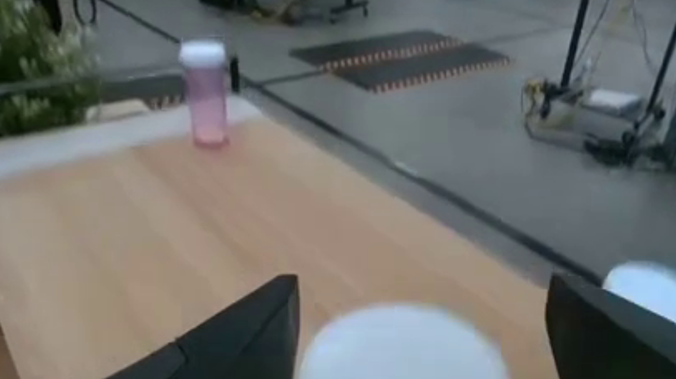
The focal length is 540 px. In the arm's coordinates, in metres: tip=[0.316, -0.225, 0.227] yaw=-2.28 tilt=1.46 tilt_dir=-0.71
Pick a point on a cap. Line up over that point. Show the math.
Cap: pixel (403, 378)
Spot straight below the gripper: (418, 349)
Gap right in the picture ≈ -0.004 m
Gap up in the picture ≈ -0.007 m
Picture right, in the arm's axes = (cos(yaw), sin(yaw)) = (cos(-2.28), sin(-2.28)) = (-0.651, -0.759)
Picture up, in the arm's axes = (-sin(yaw), cos(yaw)) = (0.759, -0.651)
Move = gap right × picture right + gap up × picture up = -0.004 × (-0.651, -0.759) + (-0.007) × (0.759, -0.651) = (-0.003, 0.008) m
New position = tip + move = (0.316, -0.225) + (-0.003, 0.008) = (0.313, -0.217) m
Length of the move = √((-0.003)² + 0.008²) = 0.009 m
Lined up before moving (within 0.02 m)? 0.009 < 0.02, so yes
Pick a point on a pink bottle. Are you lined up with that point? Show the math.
Pink bottle: pixel (203, 55)
Spot straight below the gripper: (418, 349)
Gap right in the picture ≈ -0.115 m
Gap up in the picture ≈ 0.245 m
Picture right, in the arm's axes = (cos(yaw), sin(yaw)) = (cos(-2.28), sin(-2.28)) = (-0.651, -0.759)
Picture up, in the arm's axes = (-sin(yaw), cos(yaw)) = (0.759, -0.651)
Move = gap right × picture right + gap up × picture up = -0.115 × (-0.651, -0.759) + 0.245 × (0.759, -0.651) = (0.261, -0.072) m
New position = tip + move = (0.316, -0.225) + (0.261, -0.072) = (0.577, -0.297) m
Length of the move = √(0.261² + (-0.072)²) = 0.271 m
Lined up (within 0.02 m)? 0.271 ≥ 0.02, so no
